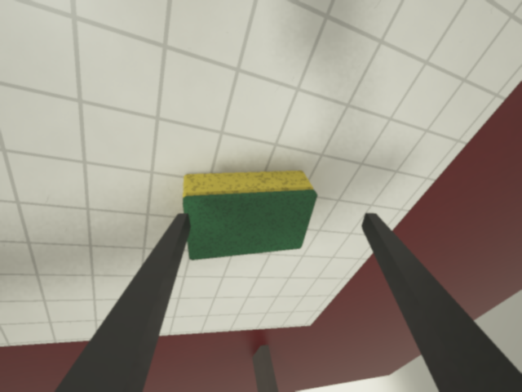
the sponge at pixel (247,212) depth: 6 inches
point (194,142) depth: 6 inches
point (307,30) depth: 5 inches
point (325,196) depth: 8 inches
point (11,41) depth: 4 inches
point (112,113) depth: 5 inches
